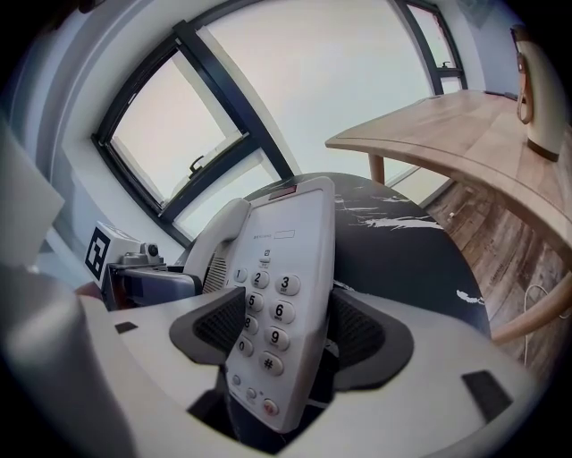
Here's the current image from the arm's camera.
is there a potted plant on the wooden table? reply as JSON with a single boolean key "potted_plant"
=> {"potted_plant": false}
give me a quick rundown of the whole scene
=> A gripper with black ribbed fingers has a white push-button desk phone between its jaws, above a dark round surface. Behind it are dark-framed windows, and to the right is a light wooden table with a cream-coloured container on it. The floor looks like wood planks.
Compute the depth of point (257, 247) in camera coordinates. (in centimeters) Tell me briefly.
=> 11.0cm.
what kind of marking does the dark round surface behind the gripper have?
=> It has irregular white streaks, a bit like marble veining, on a black background.
